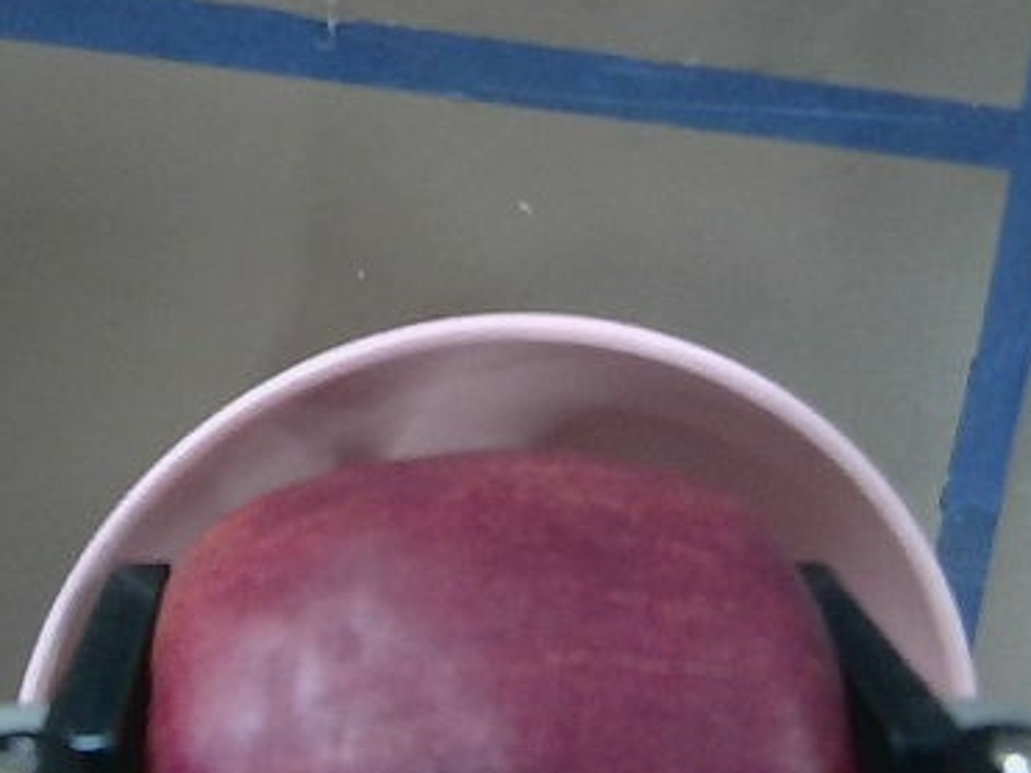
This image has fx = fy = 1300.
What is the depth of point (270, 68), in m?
0.200
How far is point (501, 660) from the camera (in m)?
0.115
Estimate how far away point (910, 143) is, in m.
0.211
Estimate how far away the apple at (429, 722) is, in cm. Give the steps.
Actual span ≈ 6.5 cm
Edge pixels: (148, 722), (846, 722)
Span in the image = 846 - 148 = 698 px
Depth = focal length × actual span / span in the image = 1300 × 6.5 / 698 = 12.1 cm
